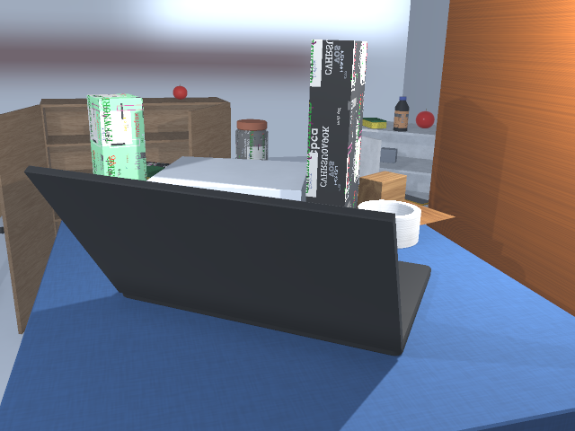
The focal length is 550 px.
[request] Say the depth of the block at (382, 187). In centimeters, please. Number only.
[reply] 96.9
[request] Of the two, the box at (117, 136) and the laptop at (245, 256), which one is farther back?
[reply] box
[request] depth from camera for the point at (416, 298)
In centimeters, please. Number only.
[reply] 63.4
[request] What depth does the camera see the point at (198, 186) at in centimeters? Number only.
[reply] 86.8
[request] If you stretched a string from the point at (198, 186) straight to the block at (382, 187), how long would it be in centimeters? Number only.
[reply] 32.5
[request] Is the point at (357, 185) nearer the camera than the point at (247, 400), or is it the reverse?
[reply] point at (247, 400)
